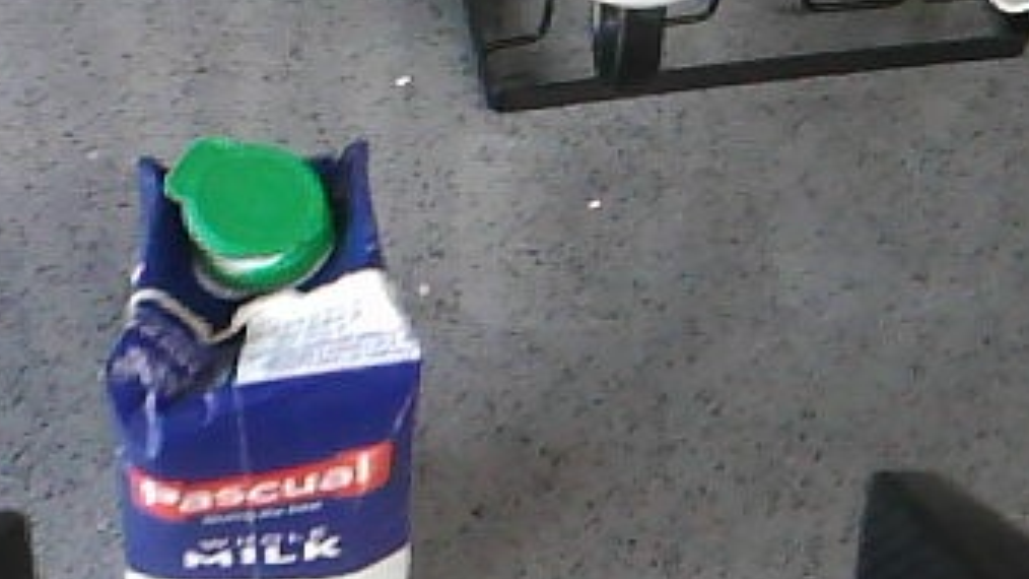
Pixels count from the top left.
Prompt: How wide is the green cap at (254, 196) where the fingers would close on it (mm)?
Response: around 30mm

